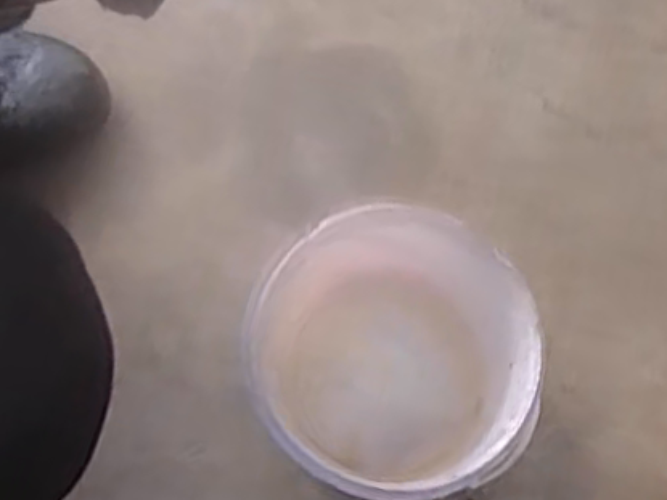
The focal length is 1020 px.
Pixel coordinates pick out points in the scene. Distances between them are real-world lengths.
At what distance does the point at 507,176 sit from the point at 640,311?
136mm

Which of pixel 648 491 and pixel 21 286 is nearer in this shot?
pixel 21 286

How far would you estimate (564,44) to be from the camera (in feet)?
2.513

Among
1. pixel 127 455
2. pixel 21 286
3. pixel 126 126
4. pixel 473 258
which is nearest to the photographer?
pixel 21 286

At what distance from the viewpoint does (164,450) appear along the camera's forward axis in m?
0.659

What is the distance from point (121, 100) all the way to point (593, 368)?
384 millimetres

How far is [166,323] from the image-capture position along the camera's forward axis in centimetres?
68.5

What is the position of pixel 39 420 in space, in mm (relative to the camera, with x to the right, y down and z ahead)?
(-104, 61, 370)

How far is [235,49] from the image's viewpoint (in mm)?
747

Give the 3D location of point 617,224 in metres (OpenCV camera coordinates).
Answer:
(0.208, -0.019, 0.730)

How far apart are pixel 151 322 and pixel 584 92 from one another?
359 mm

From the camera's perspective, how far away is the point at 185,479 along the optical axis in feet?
2.235

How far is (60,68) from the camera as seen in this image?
2.364ft

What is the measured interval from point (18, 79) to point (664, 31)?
0.477 metres

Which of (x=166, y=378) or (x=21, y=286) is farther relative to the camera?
(x=166, y=378)

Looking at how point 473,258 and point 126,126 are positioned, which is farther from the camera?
point 126,126

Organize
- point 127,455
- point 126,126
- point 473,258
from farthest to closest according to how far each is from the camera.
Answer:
1. point 126,126
2. point 127,455
3. point 473,258

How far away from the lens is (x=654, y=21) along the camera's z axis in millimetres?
768

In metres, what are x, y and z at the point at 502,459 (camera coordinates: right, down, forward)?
(0.092, 0.114, 0.554)

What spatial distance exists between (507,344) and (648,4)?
1.124ft

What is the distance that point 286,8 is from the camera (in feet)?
2.502

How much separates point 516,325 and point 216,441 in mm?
215

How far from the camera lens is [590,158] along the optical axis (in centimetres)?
74.2
